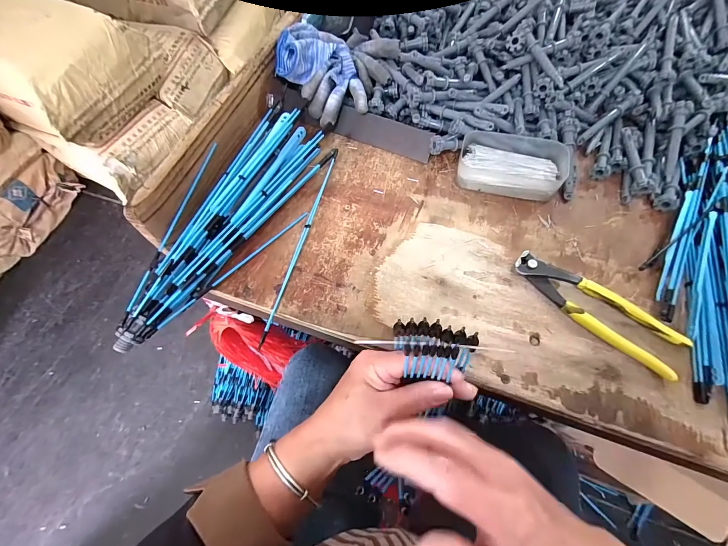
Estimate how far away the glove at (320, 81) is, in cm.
42.4
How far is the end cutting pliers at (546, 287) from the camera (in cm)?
32.8
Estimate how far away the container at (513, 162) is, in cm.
39.6
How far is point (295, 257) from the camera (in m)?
0.375
